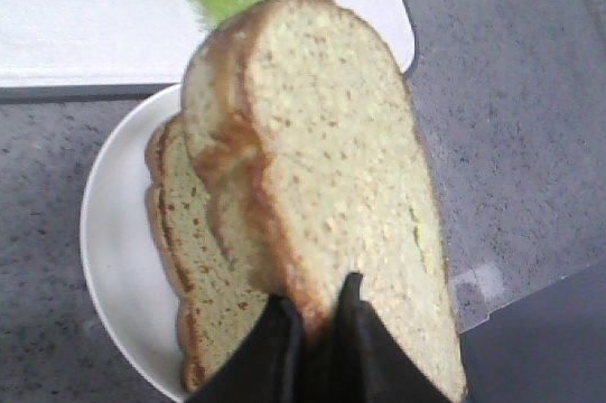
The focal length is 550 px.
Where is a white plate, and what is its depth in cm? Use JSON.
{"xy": [136, 300], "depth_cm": 25.7}
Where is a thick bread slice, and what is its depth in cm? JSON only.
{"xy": [307, 153], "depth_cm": 11.9}
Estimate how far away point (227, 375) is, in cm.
8.5
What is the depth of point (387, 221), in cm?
14.4
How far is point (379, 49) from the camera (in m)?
0.154
